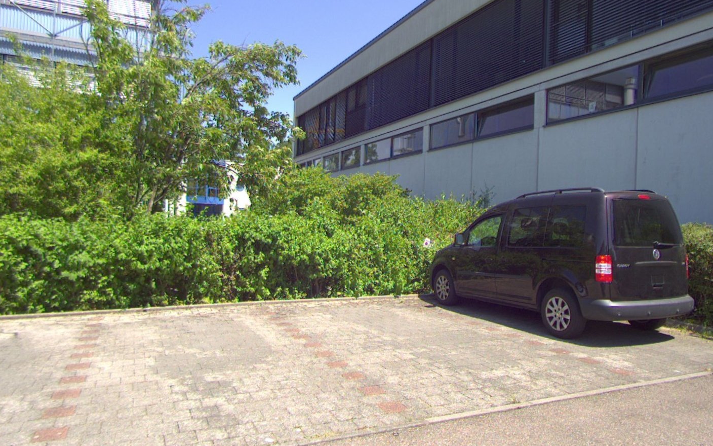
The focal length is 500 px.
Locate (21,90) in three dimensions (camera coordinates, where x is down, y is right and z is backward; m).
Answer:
(-2.08, -5.48, -8.11)

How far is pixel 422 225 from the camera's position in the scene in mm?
11806

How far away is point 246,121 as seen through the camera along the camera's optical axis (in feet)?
36.4

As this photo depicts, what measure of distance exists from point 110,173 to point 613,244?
327 inches

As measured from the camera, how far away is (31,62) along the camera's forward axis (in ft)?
25.4

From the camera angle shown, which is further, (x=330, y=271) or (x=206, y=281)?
(x=330, y=271)

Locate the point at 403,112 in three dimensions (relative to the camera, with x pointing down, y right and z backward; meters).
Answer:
(-4.38, 1.94, -20.50)

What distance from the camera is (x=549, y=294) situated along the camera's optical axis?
21.1ft

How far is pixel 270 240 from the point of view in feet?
27.8

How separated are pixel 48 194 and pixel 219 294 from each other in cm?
313

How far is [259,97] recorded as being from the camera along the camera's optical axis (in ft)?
44.2

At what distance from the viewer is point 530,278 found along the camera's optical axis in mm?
7025

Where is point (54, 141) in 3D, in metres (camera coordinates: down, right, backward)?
(-1.26, -4.85, -8.01)

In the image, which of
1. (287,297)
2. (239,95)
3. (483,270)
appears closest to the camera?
(483,270)

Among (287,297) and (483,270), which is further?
(287,297)

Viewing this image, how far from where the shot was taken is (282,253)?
27.8 feet

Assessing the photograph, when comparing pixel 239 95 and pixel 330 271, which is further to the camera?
pixel 239 95

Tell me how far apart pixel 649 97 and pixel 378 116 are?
13.2 metres

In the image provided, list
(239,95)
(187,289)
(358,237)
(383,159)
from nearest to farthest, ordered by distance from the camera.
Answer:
(187,289)
(358,237)
(239,95)
(383,159)

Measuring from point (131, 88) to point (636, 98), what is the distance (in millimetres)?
10088

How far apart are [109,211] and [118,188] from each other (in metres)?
1.15

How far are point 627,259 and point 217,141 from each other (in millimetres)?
9313

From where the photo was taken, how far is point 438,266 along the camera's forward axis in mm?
8931
